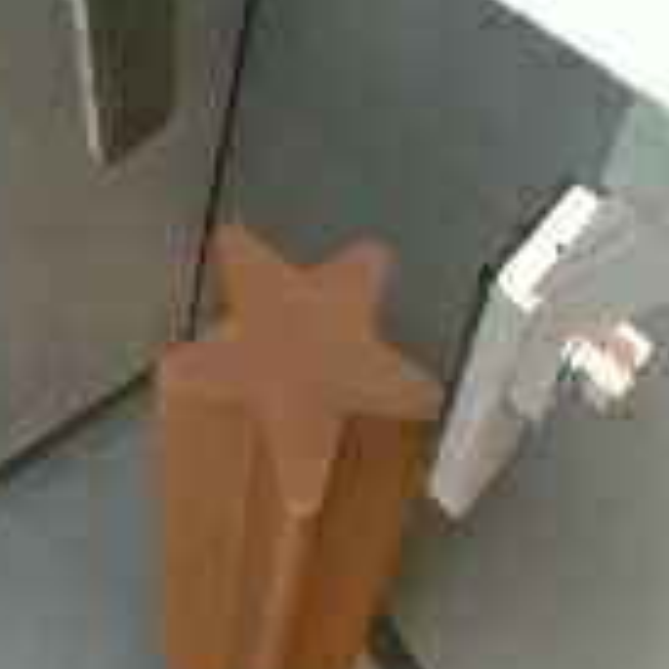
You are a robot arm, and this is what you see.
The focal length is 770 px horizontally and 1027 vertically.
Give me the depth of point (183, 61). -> 25.8 centimeters
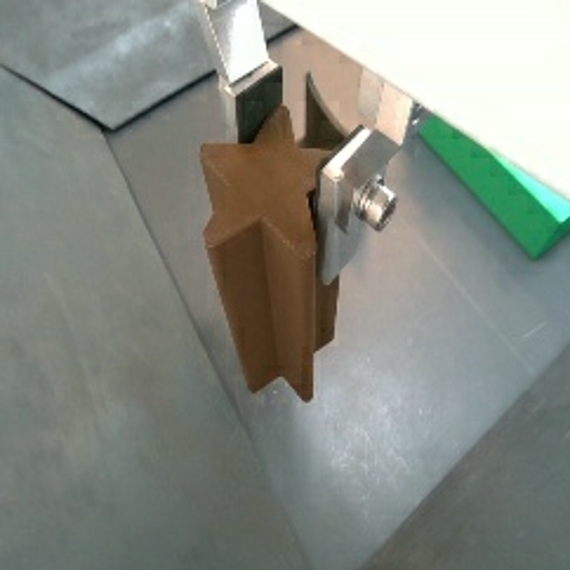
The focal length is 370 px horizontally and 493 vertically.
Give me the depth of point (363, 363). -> 36.2 centimeters
